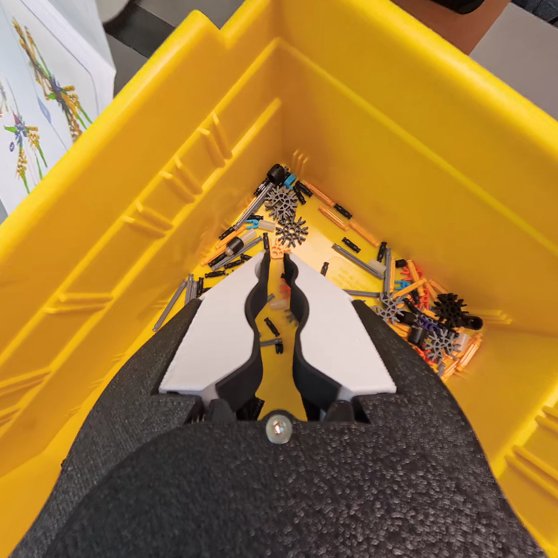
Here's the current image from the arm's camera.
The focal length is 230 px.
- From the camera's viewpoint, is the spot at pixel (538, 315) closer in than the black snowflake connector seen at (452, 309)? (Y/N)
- Y
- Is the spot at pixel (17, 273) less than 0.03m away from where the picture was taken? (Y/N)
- N
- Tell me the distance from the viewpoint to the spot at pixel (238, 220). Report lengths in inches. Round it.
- 6in
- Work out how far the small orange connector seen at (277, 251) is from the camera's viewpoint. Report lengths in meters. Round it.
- 0.16m
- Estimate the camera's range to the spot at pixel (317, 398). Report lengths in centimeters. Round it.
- 7cm
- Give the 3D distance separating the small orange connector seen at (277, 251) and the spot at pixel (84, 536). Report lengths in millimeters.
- 143mm
